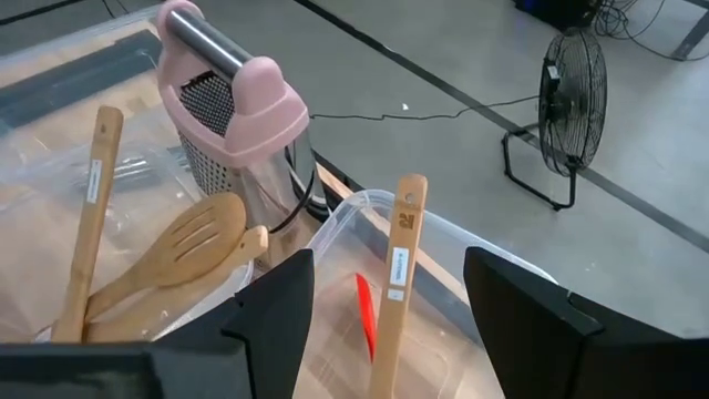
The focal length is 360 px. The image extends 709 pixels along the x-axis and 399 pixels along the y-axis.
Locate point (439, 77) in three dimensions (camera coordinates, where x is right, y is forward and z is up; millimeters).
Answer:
(442, 2042, 701)

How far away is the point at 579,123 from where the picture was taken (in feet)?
4.058

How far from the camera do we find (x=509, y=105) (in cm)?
192.1

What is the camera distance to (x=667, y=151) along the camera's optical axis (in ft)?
5.819

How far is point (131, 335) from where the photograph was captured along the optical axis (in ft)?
0.964

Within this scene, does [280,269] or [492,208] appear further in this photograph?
[492,208]

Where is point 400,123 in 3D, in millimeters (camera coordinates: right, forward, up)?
(194, 1799, 382)

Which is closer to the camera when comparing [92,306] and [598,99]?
[92,306]

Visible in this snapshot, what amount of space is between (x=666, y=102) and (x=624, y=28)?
2.165 feet

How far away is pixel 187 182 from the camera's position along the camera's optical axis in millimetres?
484

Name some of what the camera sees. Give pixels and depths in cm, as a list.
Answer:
- floor fan [571, 101]: 128.6 cm
- wooden spatula [399, 278]: 27.2 cm

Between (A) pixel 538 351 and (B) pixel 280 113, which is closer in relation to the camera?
(A) pixel 538 351

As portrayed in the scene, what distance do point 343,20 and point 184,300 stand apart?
2427mm

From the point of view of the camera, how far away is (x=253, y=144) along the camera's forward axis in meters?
0.250

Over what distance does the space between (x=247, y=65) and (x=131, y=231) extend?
13.05 inches

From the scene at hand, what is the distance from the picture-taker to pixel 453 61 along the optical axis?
7.006 feet

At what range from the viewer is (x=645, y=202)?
5.198 feet

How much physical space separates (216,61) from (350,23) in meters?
2.339
